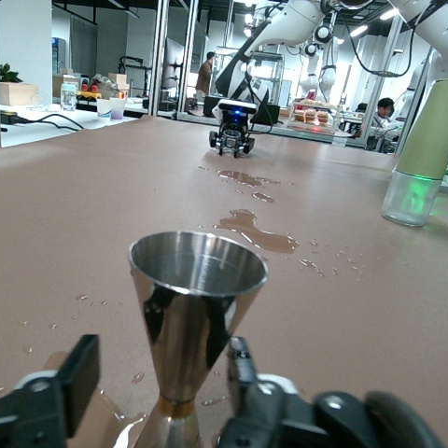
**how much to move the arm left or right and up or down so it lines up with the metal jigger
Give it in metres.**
Slide 0.015 metres to the right and 0.043 metres up.

